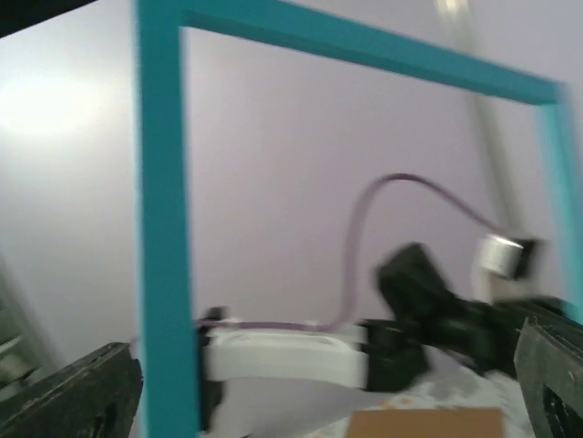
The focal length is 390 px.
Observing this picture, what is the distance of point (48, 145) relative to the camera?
29.95 inches

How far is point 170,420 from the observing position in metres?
0.146

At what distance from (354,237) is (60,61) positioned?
0.649 meters

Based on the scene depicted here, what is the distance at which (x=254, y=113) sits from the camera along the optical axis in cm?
76.7

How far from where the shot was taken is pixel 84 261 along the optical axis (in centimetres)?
80.6

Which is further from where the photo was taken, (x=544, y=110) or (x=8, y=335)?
(x=8, y=335)

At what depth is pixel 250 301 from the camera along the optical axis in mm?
843

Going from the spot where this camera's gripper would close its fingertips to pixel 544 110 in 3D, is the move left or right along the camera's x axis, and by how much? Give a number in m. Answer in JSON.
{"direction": "right", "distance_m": 0.196}

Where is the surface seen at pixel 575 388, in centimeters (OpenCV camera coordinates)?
(5.3, 3.2, 6.9)

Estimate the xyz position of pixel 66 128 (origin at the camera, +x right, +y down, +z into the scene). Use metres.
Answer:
(-0.419, -0.169, 0.756)

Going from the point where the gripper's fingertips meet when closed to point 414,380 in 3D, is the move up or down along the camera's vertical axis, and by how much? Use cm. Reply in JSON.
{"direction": "down", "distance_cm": 14.2}

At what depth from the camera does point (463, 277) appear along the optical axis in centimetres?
85.3

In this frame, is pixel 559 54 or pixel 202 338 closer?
pixel 202 338

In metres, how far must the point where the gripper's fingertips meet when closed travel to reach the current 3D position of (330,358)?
0.370

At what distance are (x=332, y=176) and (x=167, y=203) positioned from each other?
659 millimetres

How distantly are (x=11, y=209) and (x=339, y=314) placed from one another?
0.686 meters

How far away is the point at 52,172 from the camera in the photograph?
0.770 meters

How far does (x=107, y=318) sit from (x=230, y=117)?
48.3cm

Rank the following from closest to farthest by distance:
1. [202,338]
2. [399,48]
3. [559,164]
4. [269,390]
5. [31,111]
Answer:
[399,48] → [559,164] → [202,338] → [31,111] → [269,390]

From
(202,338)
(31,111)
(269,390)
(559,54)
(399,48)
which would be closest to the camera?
(399,48)

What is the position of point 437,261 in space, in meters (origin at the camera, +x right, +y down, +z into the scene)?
(0.325, 0.094, 0.844)

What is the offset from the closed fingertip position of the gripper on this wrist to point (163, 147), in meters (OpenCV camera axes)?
(-0.059, -0.063, 0.065)

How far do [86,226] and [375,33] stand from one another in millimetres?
737

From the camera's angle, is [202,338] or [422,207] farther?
[422,207]

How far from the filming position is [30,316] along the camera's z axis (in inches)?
32.64

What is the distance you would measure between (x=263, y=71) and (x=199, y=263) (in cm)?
40.1

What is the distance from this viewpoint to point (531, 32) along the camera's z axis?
1.966 feet
